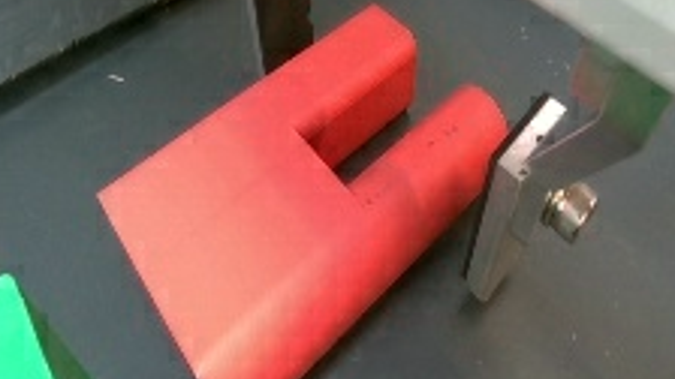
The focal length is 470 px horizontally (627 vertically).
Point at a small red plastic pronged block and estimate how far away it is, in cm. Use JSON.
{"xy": [254, 254], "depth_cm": 11.2}
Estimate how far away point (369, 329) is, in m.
0.130
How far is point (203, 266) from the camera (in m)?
0.111
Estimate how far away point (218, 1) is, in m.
0.205
